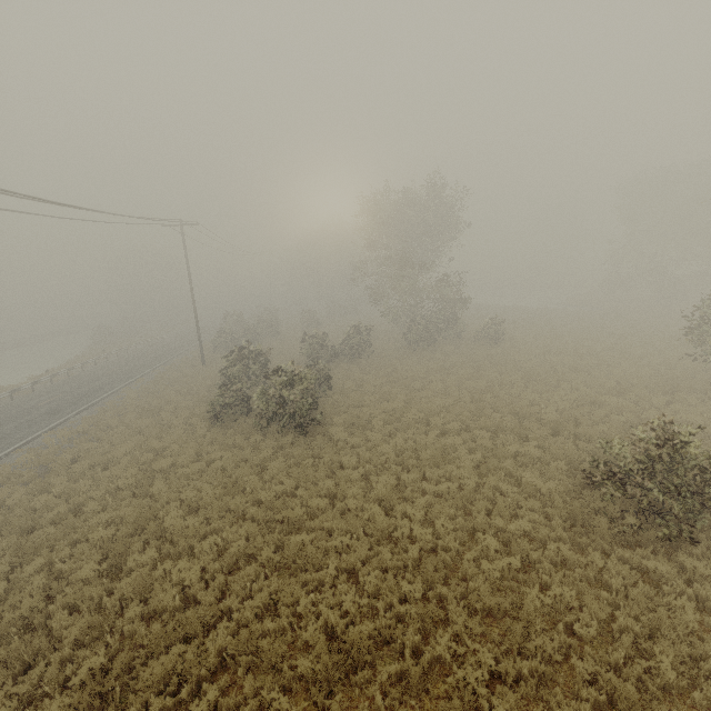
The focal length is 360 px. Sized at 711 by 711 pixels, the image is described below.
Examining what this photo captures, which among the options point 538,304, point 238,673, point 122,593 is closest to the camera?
point 238,673

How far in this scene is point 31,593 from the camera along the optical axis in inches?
345

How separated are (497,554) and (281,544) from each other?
559cm

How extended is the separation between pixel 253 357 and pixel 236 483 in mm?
11138

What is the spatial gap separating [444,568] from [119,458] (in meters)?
14.3

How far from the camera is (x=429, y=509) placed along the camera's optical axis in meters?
10.4

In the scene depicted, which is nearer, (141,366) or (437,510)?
(437,510)

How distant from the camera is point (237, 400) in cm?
1903

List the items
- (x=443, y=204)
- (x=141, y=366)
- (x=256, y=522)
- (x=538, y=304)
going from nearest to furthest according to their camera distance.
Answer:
1. (x=256, y=522)
2. (x=443, y=204)
3. (x=141, y=366)
4. (x=538, y=304)

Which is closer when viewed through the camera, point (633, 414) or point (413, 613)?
point (413, 613)

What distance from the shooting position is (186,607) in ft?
27.6

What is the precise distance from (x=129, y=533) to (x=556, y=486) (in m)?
12.9

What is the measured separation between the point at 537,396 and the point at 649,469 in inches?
352

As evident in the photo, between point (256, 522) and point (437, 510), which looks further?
point (256, 522)

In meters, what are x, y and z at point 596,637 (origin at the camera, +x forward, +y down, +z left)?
(6.84, 5.42, -4.62)

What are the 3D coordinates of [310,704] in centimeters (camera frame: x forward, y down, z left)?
(626, 615, 79)

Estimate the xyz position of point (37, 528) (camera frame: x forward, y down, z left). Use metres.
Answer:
(11.58, 5.63, 10.37)

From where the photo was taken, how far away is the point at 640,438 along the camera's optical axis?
871 cm

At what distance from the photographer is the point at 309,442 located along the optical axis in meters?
15.3
